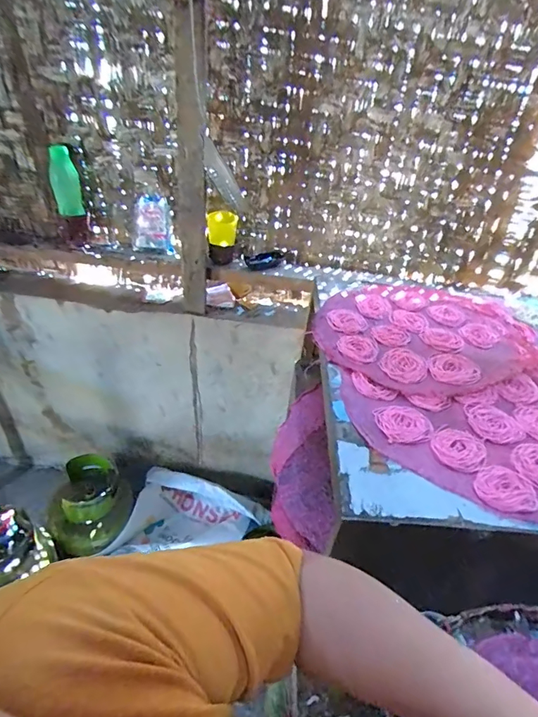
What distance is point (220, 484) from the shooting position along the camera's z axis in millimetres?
1504

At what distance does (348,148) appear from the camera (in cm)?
108.2

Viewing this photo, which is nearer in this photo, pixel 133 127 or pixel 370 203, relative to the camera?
pixel 133 127

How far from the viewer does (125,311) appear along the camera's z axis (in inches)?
47.37

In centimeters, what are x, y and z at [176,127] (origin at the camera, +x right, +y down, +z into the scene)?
(-22.4, -55.7, 106.3)

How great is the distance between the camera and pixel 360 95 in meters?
1.020

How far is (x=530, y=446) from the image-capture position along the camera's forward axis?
24.19 inches

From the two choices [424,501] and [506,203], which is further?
[506,203]

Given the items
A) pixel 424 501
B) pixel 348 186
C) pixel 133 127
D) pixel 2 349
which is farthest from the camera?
pixel 2 349

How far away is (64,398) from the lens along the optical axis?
4.622 ft

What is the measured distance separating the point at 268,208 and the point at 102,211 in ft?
1.486

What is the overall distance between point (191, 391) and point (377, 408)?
0.841 m

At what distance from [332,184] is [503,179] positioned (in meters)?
0.421

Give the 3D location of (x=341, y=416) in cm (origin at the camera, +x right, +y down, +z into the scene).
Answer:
(10.5, 8.4, 63.5)

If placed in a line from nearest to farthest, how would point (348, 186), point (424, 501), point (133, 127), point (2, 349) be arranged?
point (424, 501) → point (133, 127) → point (348, 186) → point (2, 349)

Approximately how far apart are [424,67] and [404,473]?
91.2 cm

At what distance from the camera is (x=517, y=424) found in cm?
64.8

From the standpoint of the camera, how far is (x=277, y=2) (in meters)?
0.907

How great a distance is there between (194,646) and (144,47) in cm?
105.2

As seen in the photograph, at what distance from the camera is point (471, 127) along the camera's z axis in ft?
3.398

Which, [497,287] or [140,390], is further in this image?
[140,390]

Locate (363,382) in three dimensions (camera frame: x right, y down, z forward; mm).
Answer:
(149, 38, 691)

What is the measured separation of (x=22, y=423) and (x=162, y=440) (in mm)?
473
